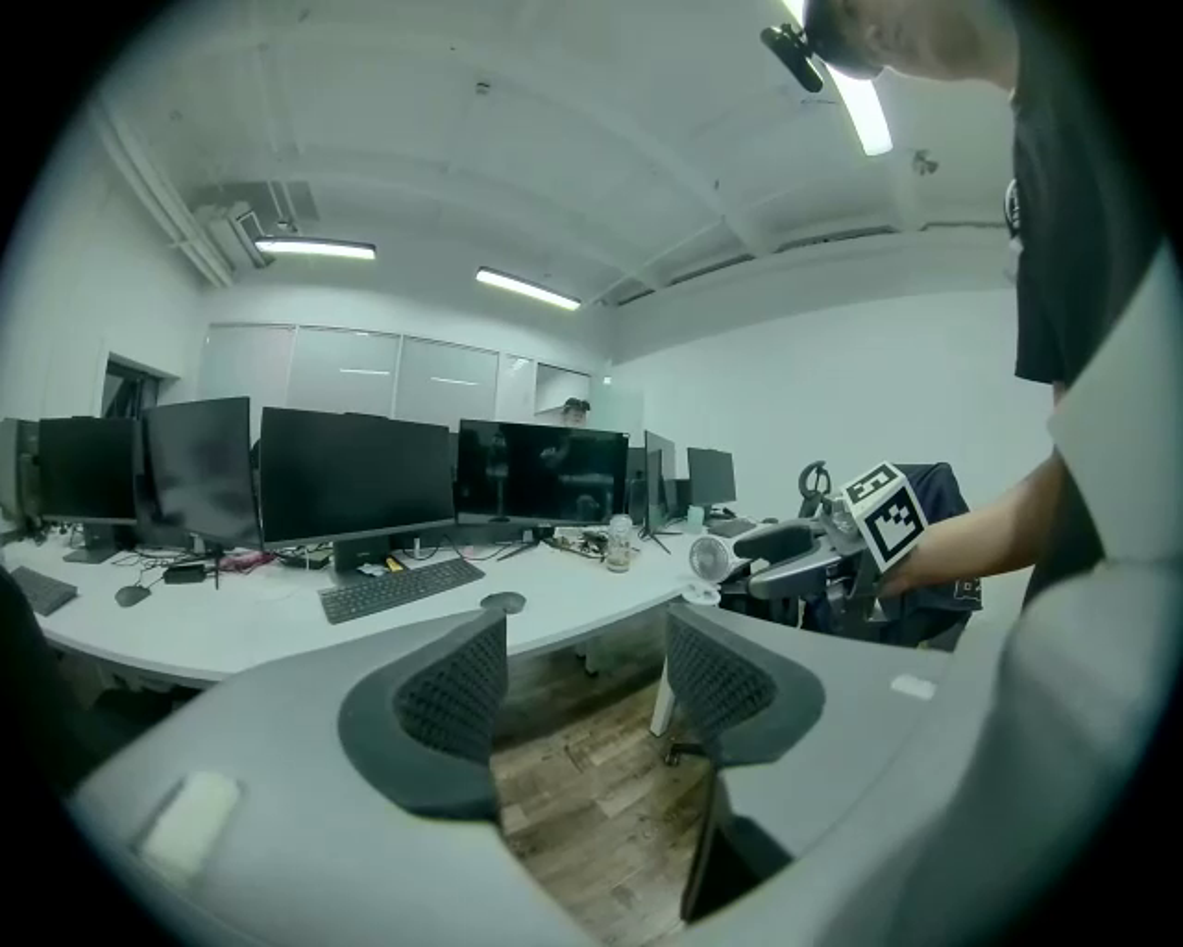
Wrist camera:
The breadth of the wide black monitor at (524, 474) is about 0.345 m.
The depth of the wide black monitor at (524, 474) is 0.954 m.
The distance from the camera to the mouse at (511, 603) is 0.599 m.
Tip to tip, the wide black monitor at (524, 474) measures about 0.607 m.
